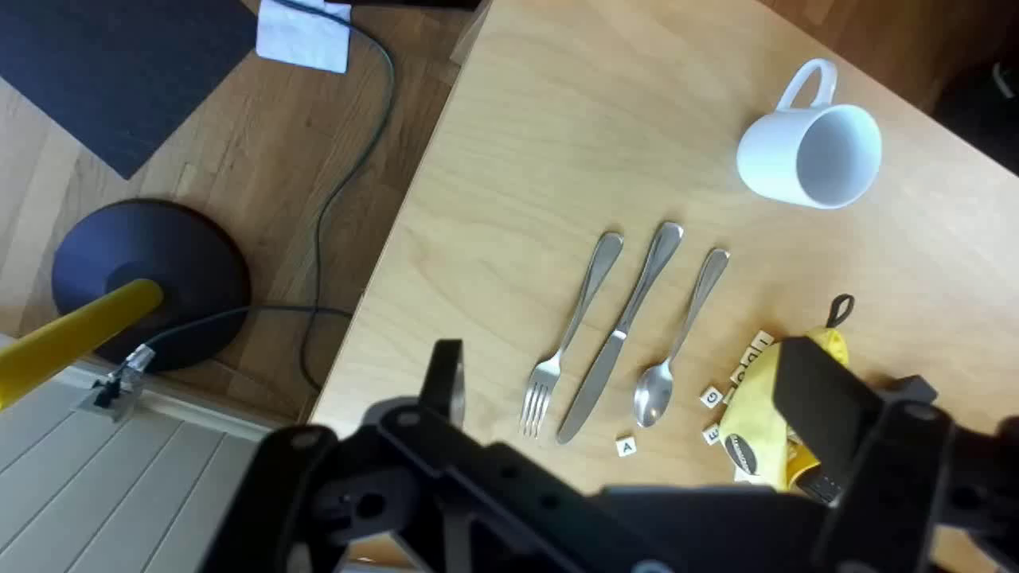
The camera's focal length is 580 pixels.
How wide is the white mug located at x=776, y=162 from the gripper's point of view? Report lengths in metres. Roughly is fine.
0.11

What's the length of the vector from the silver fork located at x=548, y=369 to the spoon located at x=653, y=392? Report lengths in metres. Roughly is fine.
0.11

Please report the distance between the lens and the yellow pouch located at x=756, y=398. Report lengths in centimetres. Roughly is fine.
60

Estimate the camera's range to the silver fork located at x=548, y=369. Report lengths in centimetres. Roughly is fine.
57

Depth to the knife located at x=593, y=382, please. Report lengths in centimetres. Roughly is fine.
59

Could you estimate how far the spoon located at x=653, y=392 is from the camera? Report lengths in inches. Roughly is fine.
23

